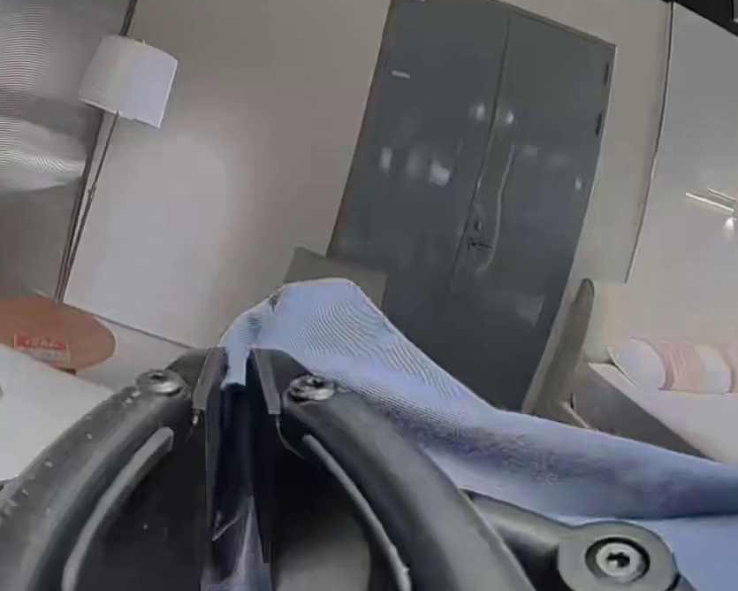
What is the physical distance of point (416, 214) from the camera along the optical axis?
274.1 cm

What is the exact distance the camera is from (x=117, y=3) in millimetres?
1976

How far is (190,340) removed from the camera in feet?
8.675

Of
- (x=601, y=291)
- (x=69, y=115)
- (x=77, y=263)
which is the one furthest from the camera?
(x=601, y=291)

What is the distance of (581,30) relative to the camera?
8.602 ft

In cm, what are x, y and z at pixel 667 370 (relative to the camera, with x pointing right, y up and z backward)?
(165.9, -51.3, -256.9)

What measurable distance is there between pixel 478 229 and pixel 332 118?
3.366 feet

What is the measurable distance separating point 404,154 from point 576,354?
1558 mm

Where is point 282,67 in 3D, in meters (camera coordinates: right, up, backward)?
(-0.431, 1.180, -2.402)

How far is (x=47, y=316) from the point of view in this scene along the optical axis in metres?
1.547

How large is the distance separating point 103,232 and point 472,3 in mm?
2431

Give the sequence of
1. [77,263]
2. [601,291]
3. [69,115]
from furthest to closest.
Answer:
[601,291] → [77,263] → [69,115]

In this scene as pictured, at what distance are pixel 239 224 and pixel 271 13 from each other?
1.152m

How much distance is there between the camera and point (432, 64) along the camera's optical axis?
2.539 metres

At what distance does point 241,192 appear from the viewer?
8.257 feet

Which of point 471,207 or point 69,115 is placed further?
point 471,207

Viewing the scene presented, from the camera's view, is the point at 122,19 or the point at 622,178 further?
the point at 622,178

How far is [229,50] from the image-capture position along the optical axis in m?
2.330

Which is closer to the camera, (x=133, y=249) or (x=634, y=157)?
(x=133, y=249)

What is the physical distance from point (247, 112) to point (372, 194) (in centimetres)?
79.6

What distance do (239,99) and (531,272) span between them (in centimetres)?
193.7

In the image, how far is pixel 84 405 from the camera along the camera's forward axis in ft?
3.348

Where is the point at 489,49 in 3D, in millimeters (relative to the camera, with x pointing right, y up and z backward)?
(731, 1317, -2565)
